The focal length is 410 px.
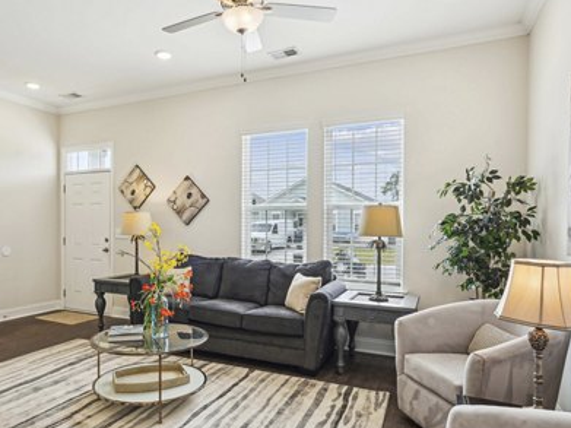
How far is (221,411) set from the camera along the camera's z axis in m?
2.69

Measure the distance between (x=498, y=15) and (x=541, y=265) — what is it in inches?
108

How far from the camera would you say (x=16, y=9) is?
310 centimetres

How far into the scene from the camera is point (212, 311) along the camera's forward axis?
3769 millimetres

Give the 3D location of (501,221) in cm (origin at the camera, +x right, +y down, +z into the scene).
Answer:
(158, 6, 333)

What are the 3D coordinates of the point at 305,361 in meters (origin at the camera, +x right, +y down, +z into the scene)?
(0.15, 1.24, 3.44)

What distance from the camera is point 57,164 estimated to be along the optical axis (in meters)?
5.78

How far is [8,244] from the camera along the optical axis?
4.99 metres

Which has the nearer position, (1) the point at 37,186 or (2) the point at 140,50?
(2) the point at 140,50

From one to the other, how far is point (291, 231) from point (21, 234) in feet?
12.2

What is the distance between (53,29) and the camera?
3.46m

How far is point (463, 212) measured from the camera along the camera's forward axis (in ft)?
12.0

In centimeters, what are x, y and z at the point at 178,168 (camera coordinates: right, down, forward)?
(-137, -57, 509)

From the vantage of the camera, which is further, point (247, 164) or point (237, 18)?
point (247, 164)

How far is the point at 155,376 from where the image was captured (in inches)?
110

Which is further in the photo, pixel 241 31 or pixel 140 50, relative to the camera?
pixel 140 50

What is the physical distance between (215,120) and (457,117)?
256cm

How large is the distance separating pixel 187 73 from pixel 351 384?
366 cm

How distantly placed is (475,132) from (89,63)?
12.8 feet

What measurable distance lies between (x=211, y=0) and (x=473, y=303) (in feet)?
9.61

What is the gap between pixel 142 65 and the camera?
4.38 metres

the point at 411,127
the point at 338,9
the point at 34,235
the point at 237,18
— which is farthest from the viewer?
the point at 34,235

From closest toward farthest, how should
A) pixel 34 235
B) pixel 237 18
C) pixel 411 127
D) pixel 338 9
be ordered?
pixel 237 18
pixel 338 9
pixel 411 127
pixel 34 235
